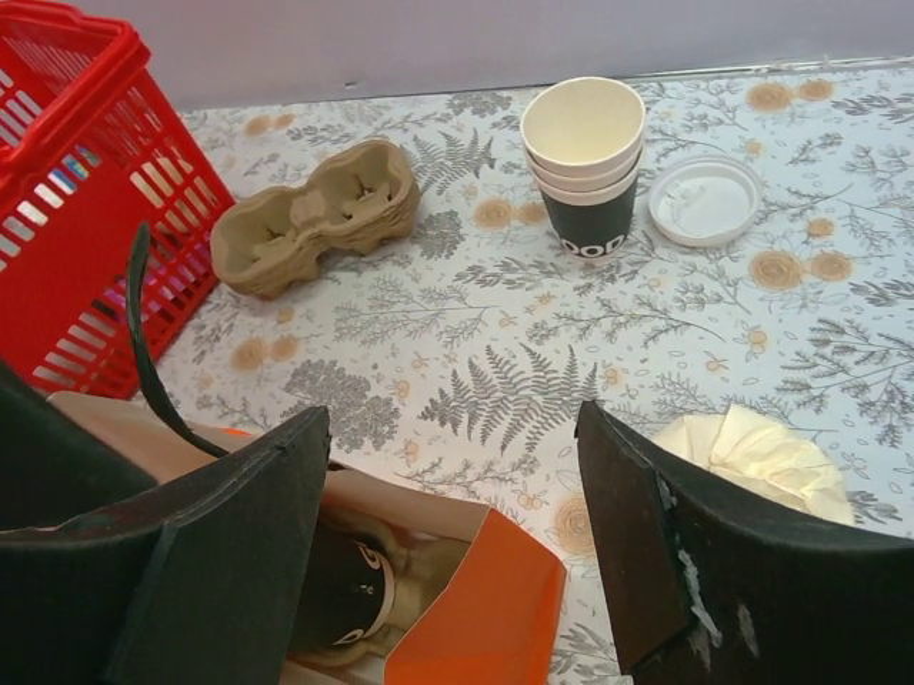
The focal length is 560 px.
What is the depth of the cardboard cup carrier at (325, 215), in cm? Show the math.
Physical span: about 21.4 cm
Edge pixels: (214, 269), (411, 175)
Span in the image = sqrt((411 - 214)^2 + (269 - 175)^2) = 218 px
Depth = focal length * physical span / span in the image = 560 * 21.4 / 218 = 55.0 cm
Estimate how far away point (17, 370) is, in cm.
47.0
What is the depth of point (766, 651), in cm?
6.2
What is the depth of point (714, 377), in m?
0.437
